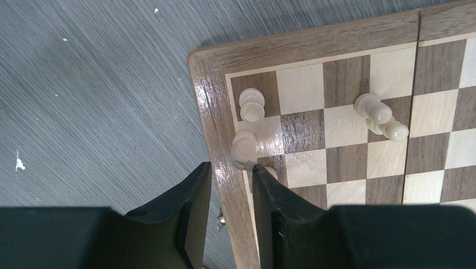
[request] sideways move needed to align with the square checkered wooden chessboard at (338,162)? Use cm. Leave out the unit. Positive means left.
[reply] -8.0
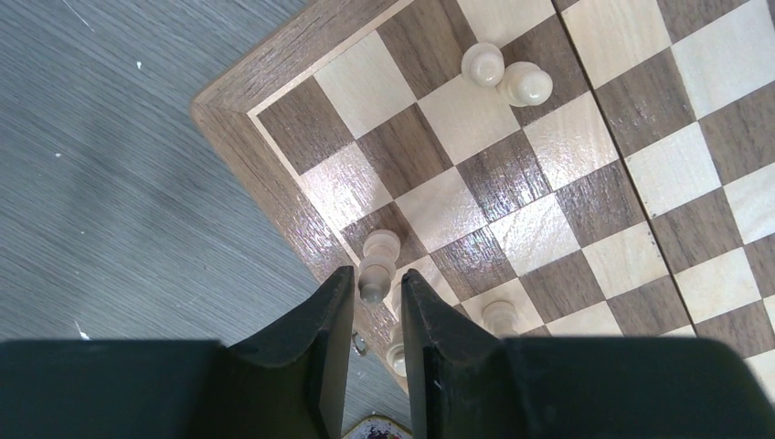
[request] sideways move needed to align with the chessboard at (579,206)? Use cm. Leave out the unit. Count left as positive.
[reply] -8.6
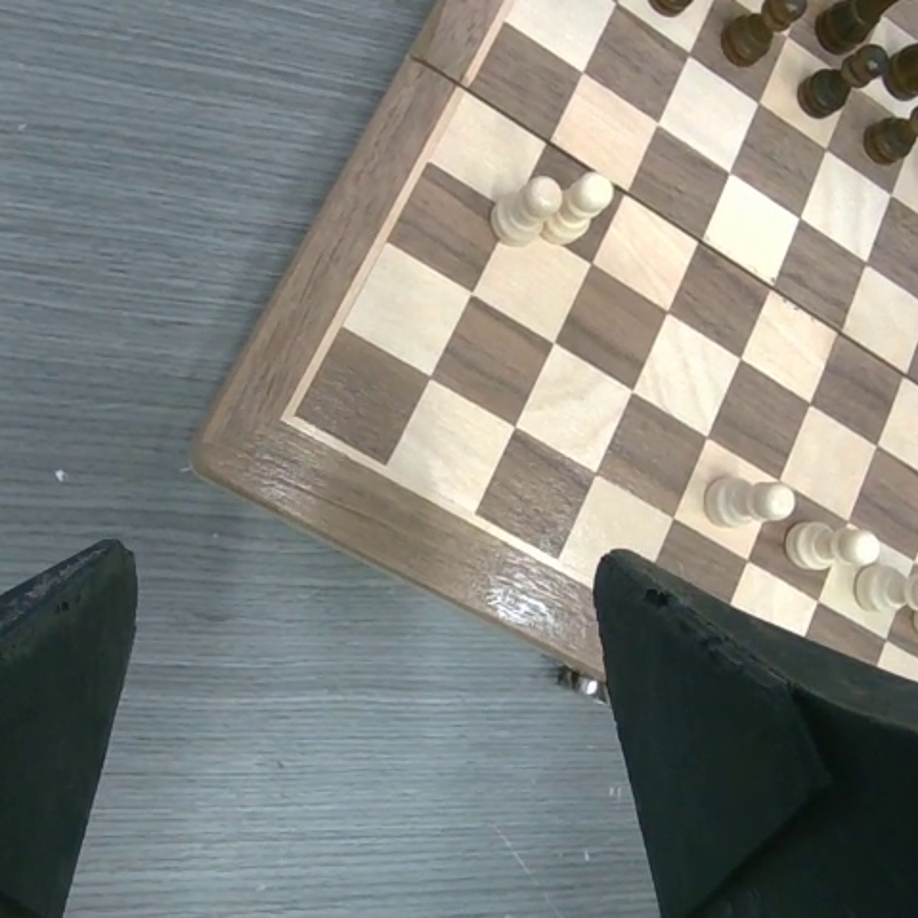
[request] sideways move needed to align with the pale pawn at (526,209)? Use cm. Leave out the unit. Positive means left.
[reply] -4.6
